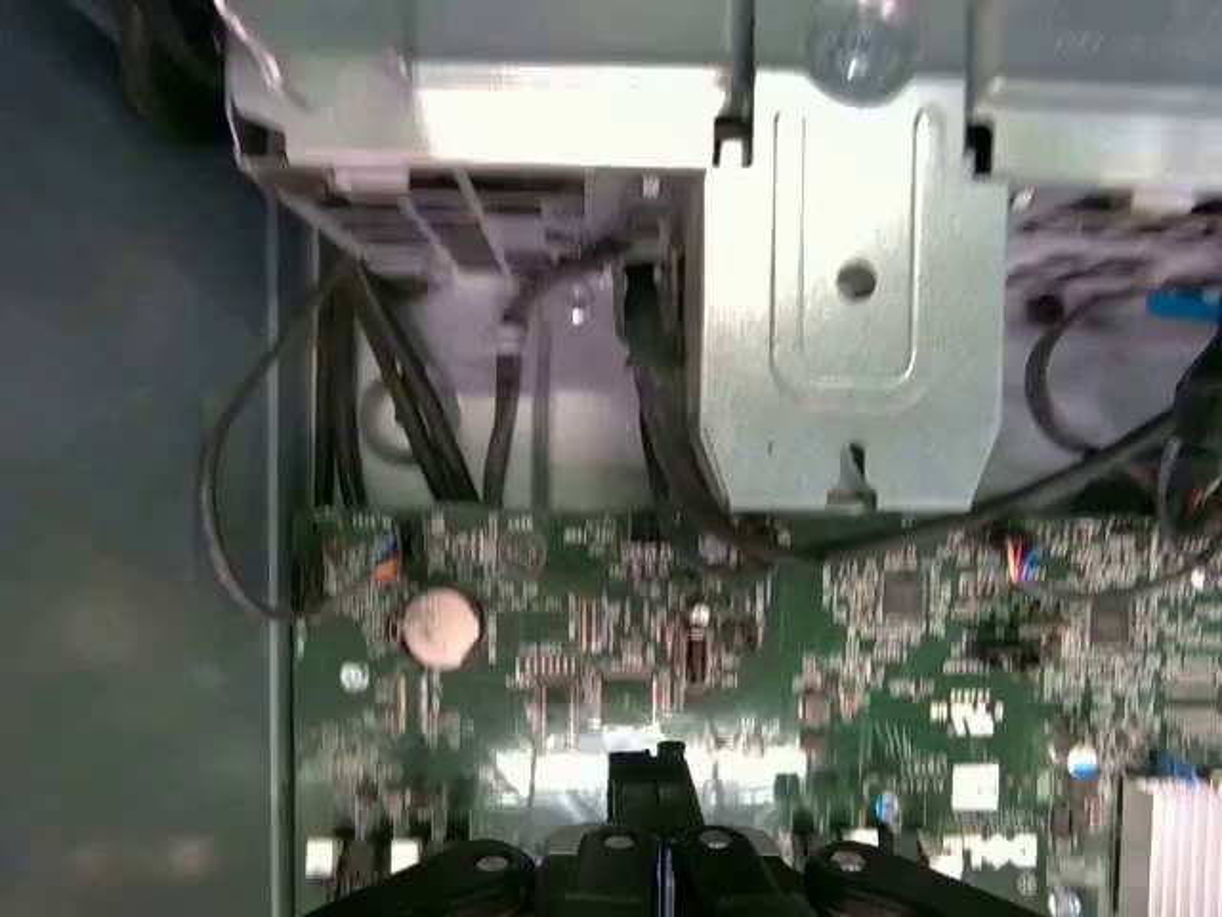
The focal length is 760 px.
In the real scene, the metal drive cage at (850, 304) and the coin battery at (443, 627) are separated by 0.129 m, point to point.
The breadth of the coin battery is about 0.020 m.
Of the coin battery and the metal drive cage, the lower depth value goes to the metal drive cage.
